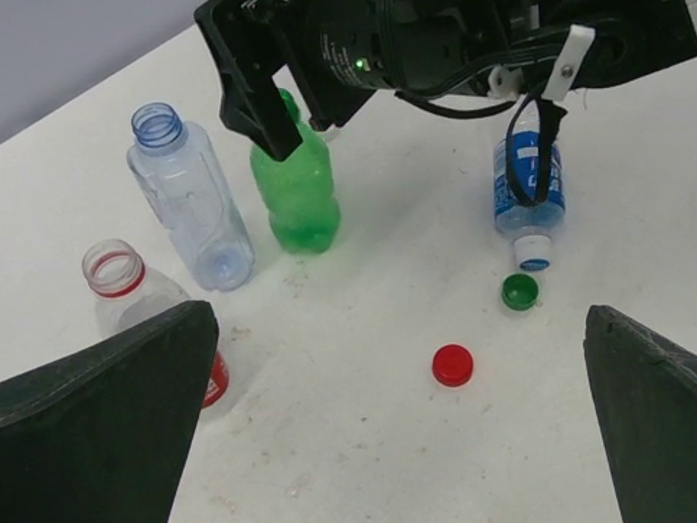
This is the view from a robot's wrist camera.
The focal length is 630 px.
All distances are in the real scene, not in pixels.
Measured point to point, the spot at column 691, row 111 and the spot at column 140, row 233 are 56.2 cm apart.
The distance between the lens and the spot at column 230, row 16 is 33.1 cm.
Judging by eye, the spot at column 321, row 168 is 48.4 cm from the camera.
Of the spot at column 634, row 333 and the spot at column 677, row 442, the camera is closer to the spot at column 677, row 442.
